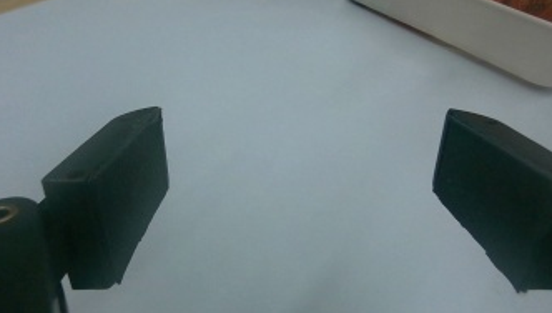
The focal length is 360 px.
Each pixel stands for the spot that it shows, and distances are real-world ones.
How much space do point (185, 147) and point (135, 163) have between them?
139 millimetres

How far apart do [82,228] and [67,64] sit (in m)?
0.247

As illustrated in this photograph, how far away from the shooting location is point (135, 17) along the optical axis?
320mm

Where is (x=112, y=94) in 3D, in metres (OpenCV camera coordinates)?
(-0.114, -0.044, 0.251)

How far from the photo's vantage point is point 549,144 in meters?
0.241

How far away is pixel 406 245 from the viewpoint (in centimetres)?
18.6

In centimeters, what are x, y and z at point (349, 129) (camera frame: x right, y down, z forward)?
(5.0, -1.8, 24.2)

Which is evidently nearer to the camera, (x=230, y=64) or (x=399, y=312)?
(x=399, y=312)

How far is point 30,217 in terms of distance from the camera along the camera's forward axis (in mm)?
66

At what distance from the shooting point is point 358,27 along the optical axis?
0.330 meters

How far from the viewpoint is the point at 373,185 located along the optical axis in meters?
0.211

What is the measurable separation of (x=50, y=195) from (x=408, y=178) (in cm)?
19.1

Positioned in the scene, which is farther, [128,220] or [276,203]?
[276,203]

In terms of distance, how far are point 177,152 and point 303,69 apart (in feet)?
0.403

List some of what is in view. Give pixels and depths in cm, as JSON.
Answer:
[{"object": "bin", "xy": [478, 22], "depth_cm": 27.5}]

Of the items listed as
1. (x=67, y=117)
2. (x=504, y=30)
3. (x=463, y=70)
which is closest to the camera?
(x=67, y=117)

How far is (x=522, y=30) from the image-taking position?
25.6 centimetres

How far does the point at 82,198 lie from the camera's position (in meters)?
0.069
